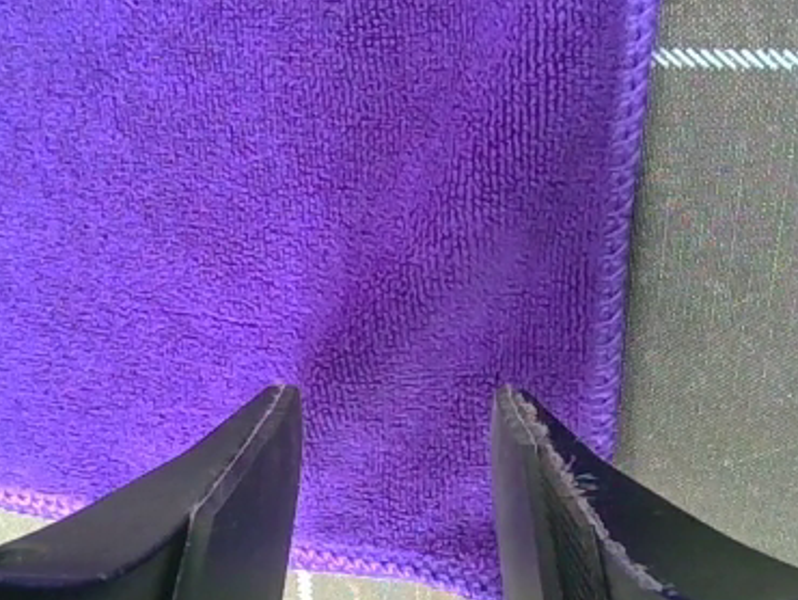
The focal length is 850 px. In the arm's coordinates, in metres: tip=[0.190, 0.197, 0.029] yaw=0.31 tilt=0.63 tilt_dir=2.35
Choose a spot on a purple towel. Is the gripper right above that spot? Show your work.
Purple towel: pixel (134, 111)
Spot straight below the gripper: (420, 383)
Gap right in the picture ≈ -0.055 m
Gap up in the picture ≈ 0.050 m
Picture right, in the arm's axes = (cos(yaw), sin(yaw)) = (cos(0.31), sin(0.31)) = (0.952, 0.305)
Picture up, in the arm's axes = (-sin(yaw), cos(yaw)) = (-0.305, 0.952)
Move = gap right * picture right + gap up * picture up = -0.055 * (0.952, 0.305) + 0.050 * (-0.305, 0.952) = (-0.068, 0.031) m
Goal = tip + move = (0.190, 0.197) + (-0.068, 0.031) = (0.122, 0.228) m
Distance to move = sqrt((-0.068)^2 + 0.031^2) = 0.075 m
Lined up (within 0.02 m)? 0.075 >= 0.02, so no
